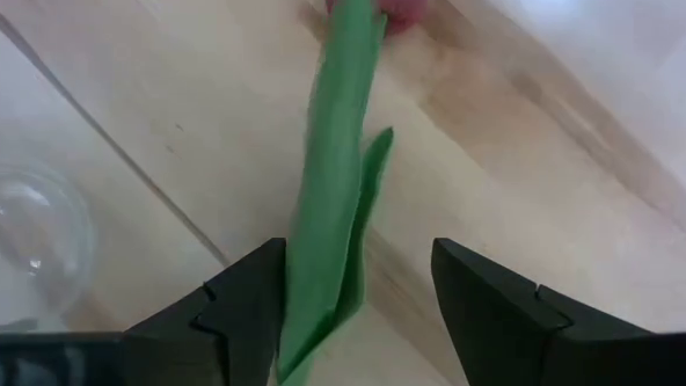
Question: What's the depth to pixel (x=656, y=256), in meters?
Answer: Roughly 0.141m

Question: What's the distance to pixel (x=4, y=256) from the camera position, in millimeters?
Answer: Roughly 109mm

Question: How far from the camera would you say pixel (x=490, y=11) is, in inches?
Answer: Roughly 6.0in

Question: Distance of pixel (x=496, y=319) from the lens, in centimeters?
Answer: Roughly 7.4cm

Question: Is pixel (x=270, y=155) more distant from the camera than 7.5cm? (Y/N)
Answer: Y

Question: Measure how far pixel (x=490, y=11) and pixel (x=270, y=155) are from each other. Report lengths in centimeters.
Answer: Roughly 10.7cm

